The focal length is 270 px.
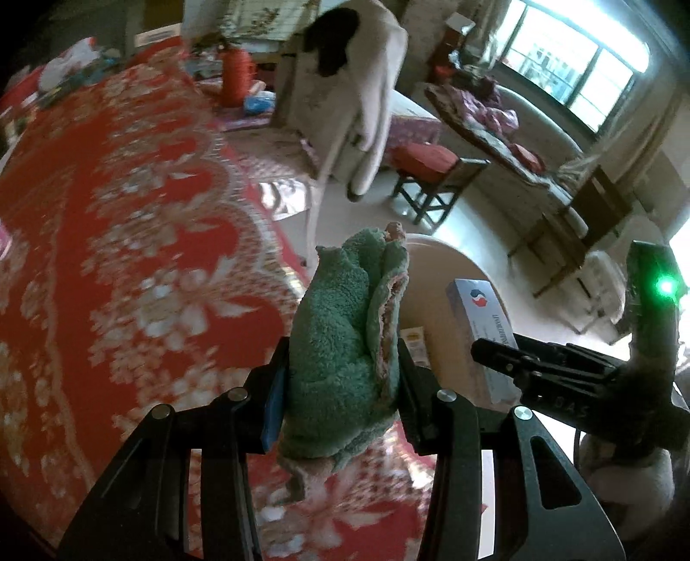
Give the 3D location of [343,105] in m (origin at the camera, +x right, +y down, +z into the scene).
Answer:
(0.004, -0.458, 0.583)

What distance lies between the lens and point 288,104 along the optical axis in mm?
848

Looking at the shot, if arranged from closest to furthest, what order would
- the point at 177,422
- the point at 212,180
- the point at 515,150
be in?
the point at 177,422, the point at 212,180, the point at 515,150

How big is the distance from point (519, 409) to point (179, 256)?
27.6cm

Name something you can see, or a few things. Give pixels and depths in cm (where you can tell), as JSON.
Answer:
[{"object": "folded green towel", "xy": [345, 345], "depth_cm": 9.6}, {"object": "red floral tablecloth", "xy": [108, 242]}]

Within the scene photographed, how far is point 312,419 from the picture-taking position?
0.085 m

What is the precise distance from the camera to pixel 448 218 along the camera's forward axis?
162.1cm

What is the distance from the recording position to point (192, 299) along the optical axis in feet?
0.679

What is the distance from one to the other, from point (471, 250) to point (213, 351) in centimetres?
161.5

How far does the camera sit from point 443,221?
61.23 inches

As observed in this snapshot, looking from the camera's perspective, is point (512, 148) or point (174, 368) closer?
point (174, 368)

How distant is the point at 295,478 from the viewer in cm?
8.3

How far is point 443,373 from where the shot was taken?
18.48 inches

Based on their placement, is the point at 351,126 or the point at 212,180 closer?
the point at 212,180

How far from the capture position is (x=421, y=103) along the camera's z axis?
2.018 metres

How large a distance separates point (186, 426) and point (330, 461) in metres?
0.058

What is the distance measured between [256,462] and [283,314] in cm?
12.5

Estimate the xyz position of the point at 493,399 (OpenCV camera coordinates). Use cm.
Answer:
(10.9, 8.4, 15.4)
